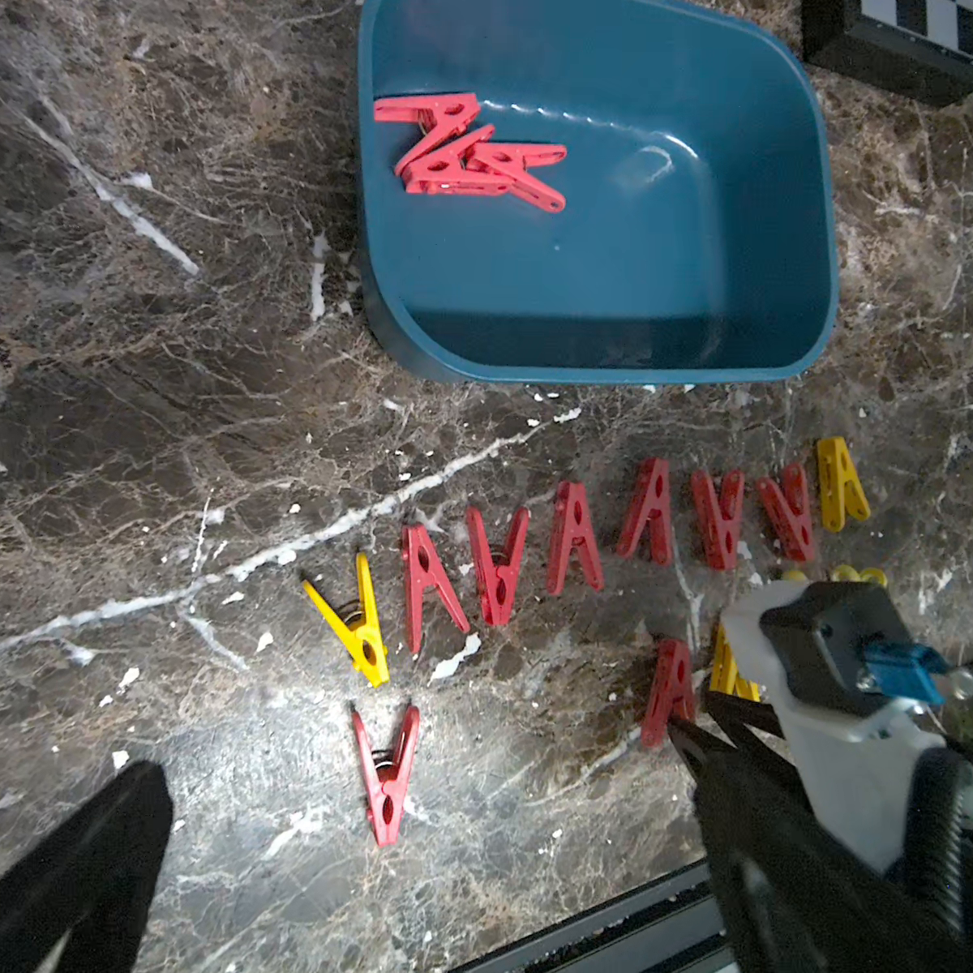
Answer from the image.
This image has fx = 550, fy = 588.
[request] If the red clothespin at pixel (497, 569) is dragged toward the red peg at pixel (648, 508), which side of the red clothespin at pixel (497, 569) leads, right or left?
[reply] Right
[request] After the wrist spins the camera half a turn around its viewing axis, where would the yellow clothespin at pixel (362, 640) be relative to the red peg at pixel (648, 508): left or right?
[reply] Right
